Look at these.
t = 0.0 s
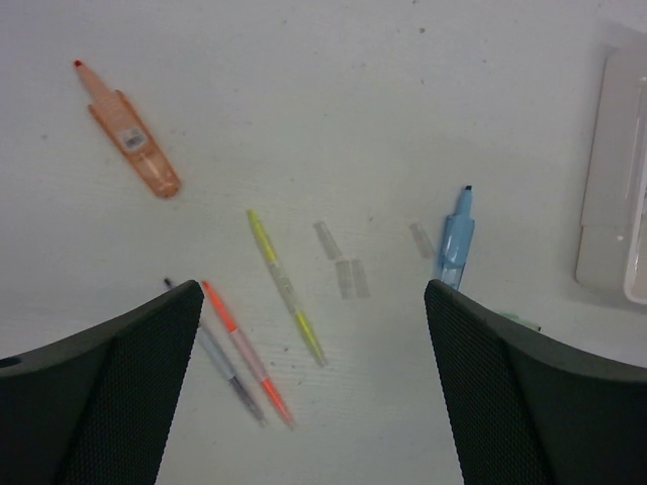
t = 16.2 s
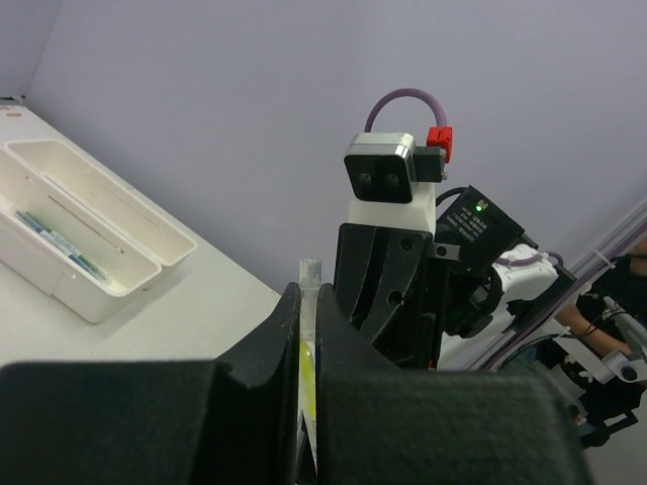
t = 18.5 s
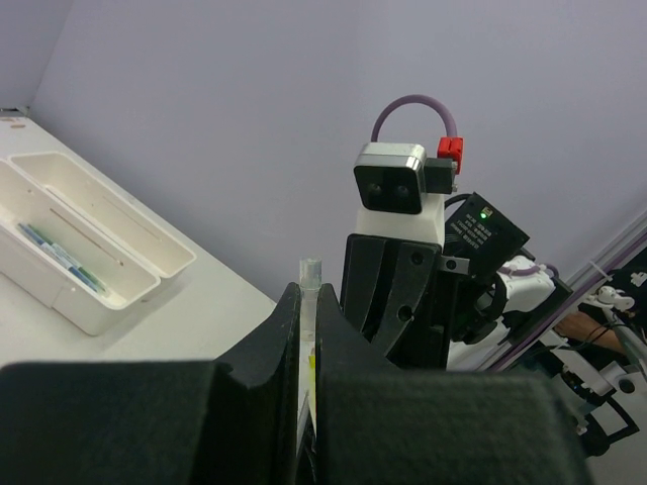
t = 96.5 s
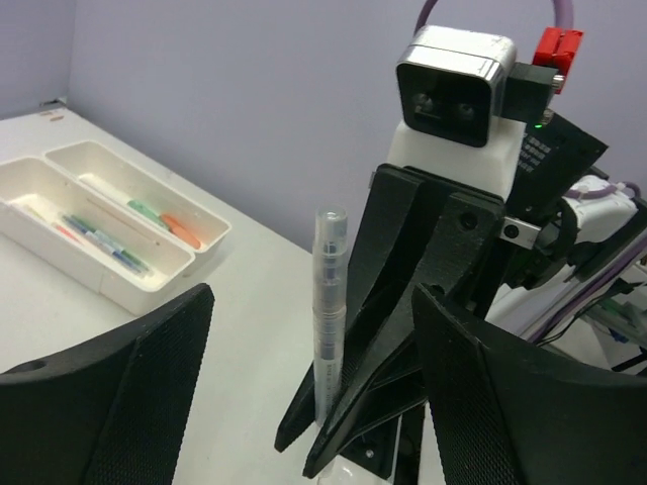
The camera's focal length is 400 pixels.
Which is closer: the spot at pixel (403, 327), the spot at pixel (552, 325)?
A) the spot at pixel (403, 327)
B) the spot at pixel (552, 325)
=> A
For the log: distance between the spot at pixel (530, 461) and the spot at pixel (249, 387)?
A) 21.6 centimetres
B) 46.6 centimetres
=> B
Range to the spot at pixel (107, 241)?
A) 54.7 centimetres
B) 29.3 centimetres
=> A
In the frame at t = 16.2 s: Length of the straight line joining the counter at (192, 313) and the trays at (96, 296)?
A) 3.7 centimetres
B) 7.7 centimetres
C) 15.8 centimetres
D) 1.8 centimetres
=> C
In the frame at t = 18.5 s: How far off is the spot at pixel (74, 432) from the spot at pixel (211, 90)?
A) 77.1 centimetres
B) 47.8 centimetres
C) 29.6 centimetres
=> A
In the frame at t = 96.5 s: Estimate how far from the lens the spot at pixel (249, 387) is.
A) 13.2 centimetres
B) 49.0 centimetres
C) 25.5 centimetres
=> B
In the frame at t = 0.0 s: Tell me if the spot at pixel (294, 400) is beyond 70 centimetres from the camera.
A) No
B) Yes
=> A
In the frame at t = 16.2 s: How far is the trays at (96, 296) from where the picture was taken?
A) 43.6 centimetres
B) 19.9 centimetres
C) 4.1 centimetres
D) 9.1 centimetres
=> A
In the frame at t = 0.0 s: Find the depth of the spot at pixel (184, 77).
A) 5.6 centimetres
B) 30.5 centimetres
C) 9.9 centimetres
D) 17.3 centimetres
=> B
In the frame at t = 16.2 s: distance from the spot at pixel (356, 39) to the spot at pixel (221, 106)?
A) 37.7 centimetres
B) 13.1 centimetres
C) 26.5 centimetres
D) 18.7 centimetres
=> C
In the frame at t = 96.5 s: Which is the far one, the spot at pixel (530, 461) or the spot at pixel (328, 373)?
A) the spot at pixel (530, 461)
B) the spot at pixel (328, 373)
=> B
